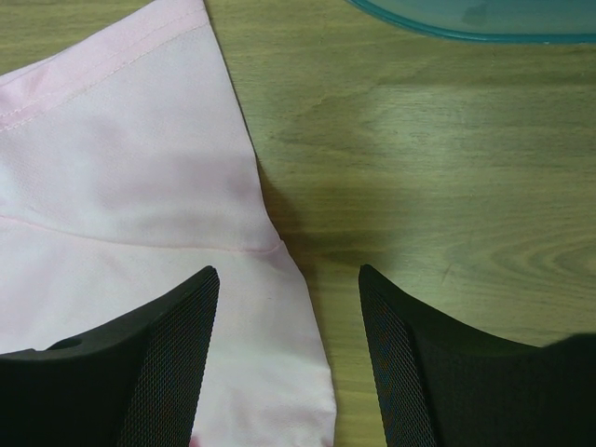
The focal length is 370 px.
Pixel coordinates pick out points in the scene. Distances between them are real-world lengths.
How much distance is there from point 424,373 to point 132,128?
6.76 inches

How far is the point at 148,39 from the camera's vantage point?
17.0cm

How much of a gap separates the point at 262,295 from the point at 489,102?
142 mm

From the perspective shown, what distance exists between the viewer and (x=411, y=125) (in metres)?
0.17

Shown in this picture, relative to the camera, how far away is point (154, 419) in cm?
8.6

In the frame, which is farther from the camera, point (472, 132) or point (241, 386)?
point (241, 386)

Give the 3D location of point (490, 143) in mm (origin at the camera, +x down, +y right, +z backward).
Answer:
(-37, 86, -165)

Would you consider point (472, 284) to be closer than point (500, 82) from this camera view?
No

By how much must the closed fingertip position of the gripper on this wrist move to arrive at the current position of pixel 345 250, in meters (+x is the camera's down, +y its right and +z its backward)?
(-0.007, 0.028, -0.035)

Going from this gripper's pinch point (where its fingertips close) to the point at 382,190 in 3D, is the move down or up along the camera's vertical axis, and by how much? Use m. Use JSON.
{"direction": "up", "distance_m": 0.036}

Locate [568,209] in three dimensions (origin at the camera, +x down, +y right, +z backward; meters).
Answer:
(-0.008, 0.124, -0.167)

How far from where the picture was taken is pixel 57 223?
19.9 centimetres

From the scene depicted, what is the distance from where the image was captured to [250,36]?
16.5 cm

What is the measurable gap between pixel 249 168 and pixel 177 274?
0.232 ft

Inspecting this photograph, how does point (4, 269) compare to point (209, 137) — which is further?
point (4, 269)

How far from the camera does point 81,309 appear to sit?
0.691 feet

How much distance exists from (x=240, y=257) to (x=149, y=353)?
4.25 inches

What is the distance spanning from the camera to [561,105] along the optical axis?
0.517 ft

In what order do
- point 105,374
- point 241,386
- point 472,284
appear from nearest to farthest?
1. point 105,374
2. point 472,284
3. point 241,386

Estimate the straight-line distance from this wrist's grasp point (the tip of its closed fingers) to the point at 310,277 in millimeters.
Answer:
43

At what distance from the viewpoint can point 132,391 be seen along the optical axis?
7.6cm

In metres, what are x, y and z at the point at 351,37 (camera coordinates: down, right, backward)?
(-0.083, 0.023, -0.161)

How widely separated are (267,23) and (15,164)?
0.499 ft

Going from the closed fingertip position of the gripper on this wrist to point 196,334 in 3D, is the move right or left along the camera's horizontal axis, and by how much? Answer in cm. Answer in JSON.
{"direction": "left", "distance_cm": 2.8}

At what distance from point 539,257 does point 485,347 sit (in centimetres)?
13.4

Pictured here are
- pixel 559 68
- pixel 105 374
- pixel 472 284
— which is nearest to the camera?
pixel 105 374

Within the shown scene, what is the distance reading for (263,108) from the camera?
17.2cm
